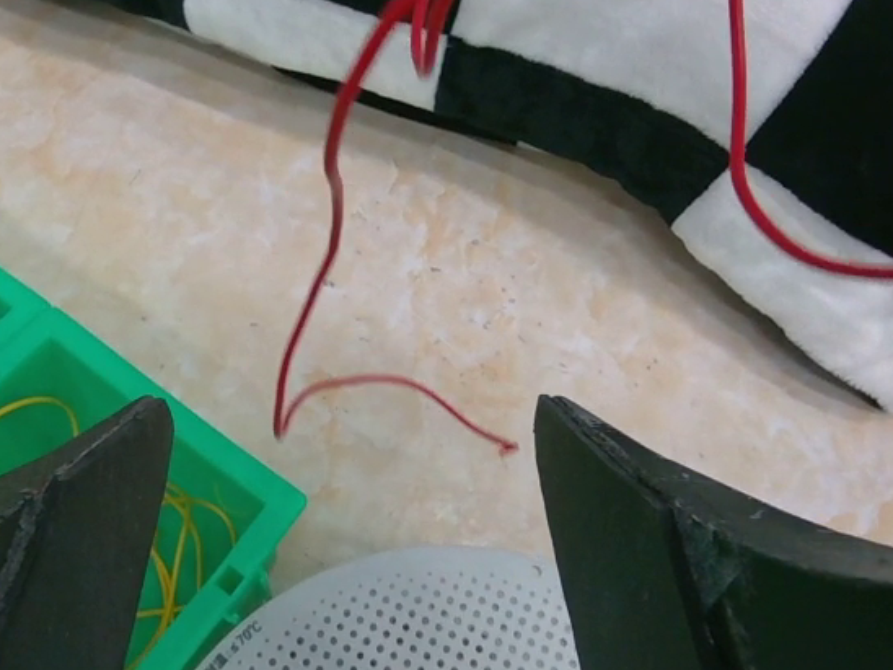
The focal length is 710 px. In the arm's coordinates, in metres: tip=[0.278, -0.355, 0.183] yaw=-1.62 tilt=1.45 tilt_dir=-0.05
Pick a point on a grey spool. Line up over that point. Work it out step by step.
Grey spool: at (419, 633)
Going straight down, the gripper lands at: (349, 551)
Error right in the picture ≈ 0.022 m
Error up in the picture ≈ -0.025 m
Picture right, in the arm's axes = (cos(yaw), sin(yaw)) = (cos(-1.62), sin(-1.62)) = (-0.049, -0.999)
Picture up, in the arm's axes = (-sin(yaw), cos(yaw)) = (0.999, -0.049)
Move = error right × picture right + error up × picture up = 0.022 × (-0.049, -0.999) + (-0.025) × (0.999, -0.049) = (-0.026, -0.021) m
New position = tip + move = (0.278, -0.355) + (-0.026, -0.021) = (0.252, -0.376) m
Distance to move = √((-0.026)² + (-0.021)²) = 0.033 m
Already lined up (within 0.02 m)? 0.033 ≥ 0.02, so no
